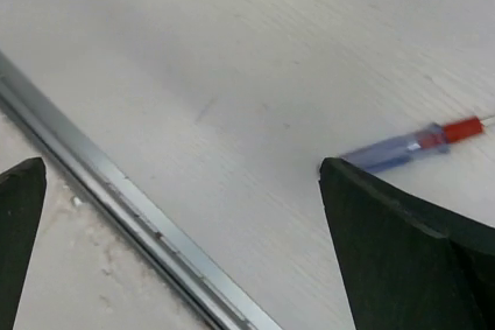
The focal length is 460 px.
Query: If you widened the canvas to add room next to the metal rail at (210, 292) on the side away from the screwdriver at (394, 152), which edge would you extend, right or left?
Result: left
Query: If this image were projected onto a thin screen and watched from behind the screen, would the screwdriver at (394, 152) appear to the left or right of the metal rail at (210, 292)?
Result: left
